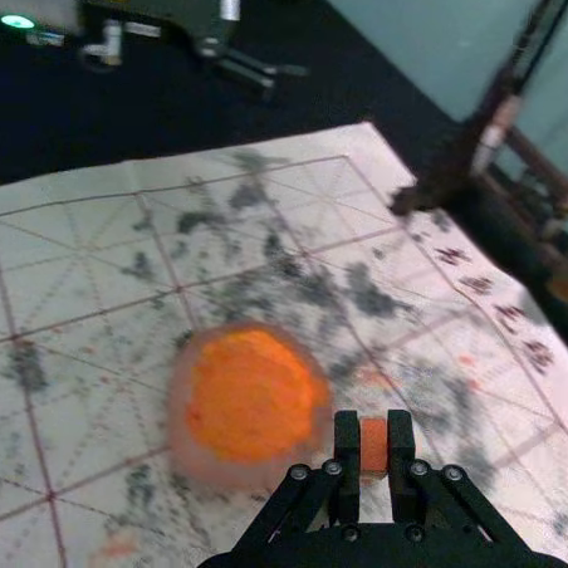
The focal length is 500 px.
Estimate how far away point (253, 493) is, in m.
0.267
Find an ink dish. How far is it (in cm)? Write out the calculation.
Position in the image: (249, 398)
Endpoints: (246, 491), (253, 323)
Apparent size = sqrt((253 - 246)^2 + (491 - 323)^2) = 168 px
Actual size ≈ 10.0 cm
Distance = focal length * actual size / apparent size = 500 * 10.0 / 168 = 29.8 cm
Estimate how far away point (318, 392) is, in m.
0.296
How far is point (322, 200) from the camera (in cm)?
43.0
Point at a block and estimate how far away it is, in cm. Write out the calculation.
Position in the image: (373, 447)
Endpoints: (373, 417), (374, 476)
Apparent size = sqrt((374 - 373)^2 + (476 - 417)^2) = 59 px
Actual size ≈ 1.7 cm
Distance = focal length * actual size / apparent size = 500 * 1.7 / 59 = 14.4 cm
